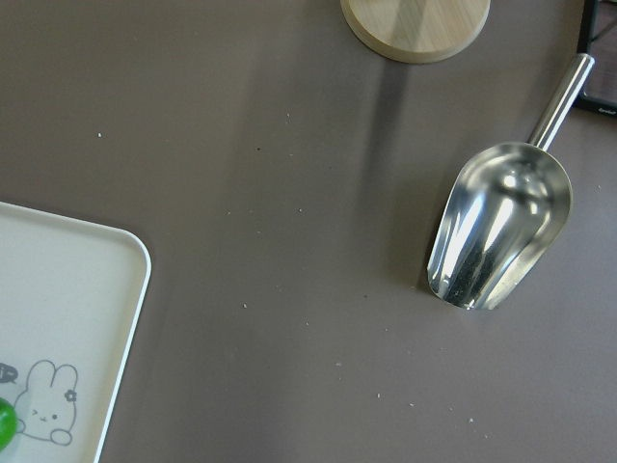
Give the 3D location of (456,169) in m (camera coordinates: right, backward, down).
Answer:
(0.137, -0.418, -0.057)

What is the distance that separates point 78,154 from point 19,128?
0.207 feet

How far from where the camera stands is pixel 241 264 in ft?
1.31

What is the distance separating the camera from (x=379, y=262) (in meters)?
0.40

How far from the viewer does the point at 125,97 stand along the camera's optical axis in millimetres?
425

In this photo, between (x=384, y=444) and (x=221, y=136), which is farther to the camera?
(x=221, y=136)

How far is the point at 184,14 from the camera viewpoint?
441 mm

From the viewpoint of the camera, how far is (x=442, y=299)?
395 mm

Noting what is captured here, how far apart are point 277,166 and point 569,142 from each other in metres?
0.28

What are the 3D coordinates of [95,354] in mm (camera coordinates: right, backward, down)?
(-183, -381, 106)

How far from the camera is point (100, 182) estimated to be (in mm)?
410

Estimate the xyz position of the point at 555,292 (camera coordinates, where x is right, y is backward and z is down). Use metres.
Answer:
(0.220, -0.398, 0.056)

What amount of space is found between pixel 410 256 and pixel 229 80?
239mm

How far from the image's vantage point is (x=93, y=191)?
40.9 cm

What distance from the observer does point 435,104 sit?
429mm

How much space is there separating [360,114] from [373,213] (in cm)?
9.8

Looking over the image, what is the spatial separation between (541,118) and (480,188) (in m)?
0.08

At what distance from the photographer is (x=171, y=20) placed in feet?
1.44

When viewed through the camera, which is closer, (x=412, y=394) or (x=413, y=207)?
(x=412, y=394)

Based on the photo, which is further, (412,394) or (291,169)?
(291,169)

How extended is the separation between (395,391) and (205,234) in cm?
21.5
